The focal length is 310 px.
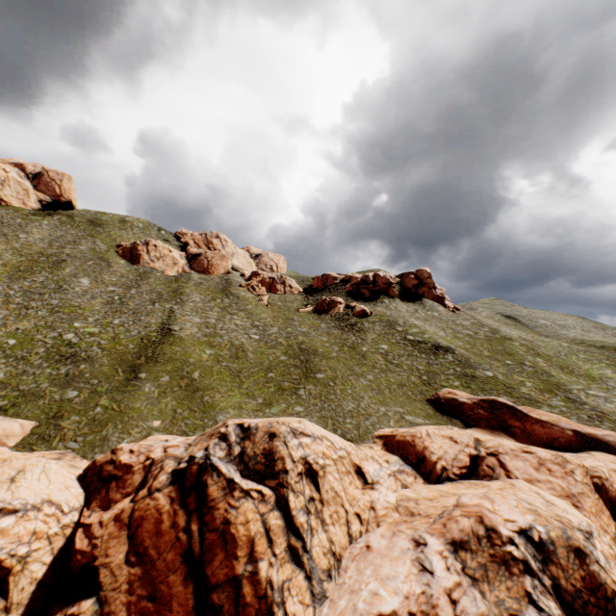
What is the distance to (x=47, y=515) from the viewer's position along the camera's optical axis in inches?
672

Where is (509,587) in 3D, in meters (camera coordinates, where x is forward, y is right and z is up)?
(13.88, 9.09, -12.60)

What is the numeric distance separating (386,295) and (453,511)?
50.3 metres

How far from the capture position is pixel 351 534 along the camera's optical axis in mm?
18578

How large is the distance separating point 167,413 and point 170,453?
1179cm

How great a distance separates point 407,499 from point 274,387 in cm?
1910

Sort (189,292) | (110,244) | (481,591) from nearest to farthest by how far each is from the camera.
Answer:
(481,591), (189,292), (110,244)

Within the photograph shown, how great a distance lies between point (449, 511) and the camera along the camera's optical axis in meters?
18.3

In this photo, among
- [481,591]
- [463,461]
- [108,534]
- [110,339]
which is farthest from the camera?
[110,339]

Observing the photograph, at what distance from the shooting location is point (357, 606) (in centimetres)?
1338

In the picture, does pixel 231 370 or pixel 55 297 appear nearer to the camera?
pixel 231 370

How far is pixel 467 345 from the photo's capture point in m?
51.2

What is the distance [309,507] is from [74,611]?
468 inches

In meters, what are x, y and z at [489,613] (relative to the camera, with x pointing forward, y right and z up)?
(13.23, 7.80, -13.13)

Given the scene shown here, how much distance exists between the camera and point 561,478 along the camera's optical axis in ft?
77.5

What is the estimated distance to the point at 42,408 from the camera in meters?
29.5

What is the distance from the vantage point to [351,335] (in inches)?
2060

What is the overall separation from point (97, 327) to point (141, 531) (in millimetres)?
35897

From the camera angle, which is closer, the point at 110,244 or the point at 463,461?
the point at 463,461

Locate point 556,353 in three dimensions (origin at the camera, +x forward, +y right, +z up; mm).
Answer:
(50875, 41097, -7552)

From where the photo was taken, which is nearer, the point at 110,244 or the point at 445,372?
the point at 445,372

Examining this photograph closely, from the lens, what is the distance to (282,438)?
20562mm

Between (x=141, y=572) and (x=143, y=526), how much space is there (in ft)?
6.30
